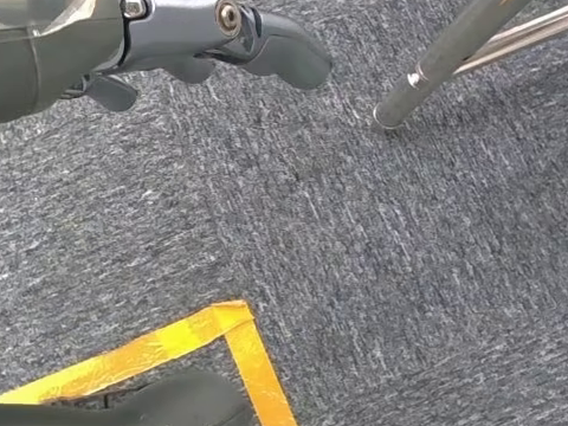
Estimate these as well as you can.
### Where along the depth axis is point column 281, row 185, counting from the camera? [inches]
21.6 inches

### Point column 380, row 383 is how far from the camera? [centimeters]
55.5 centimeters

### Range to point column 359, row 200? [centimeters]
56.5 centimeters

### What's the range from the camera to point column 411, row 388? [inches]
22.1 inches

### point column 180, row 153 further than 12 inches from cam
yes

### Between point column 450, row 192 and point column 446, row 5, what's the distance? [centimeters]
21.5 centimeters

